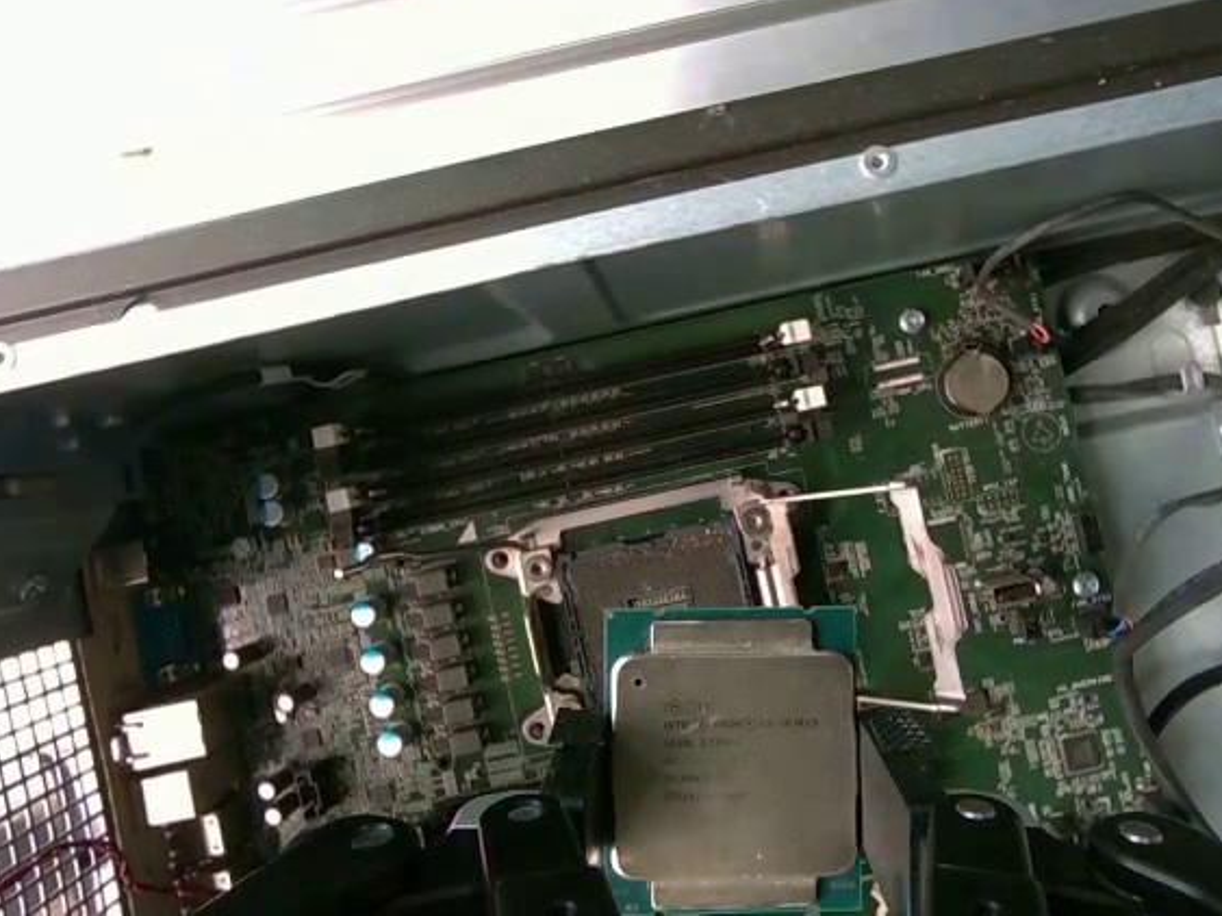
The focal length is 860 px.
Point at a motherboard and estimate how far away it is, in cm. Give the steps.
Location: (400, 552)
Opposite edges: (246, 687), (1100, 530)
Span in pixels = sqrt((1100 - 246)^2 + (687 - 530)^2) = 868 px
True span: about 28.0 cm
Depth = focal length * true span / span in pixels = 860 * 28.0 / 868 = 27.7 cm
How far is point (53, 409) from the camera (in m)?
0.21
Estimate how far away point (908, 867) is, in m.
0.11
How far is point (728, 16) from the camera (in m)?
0.29
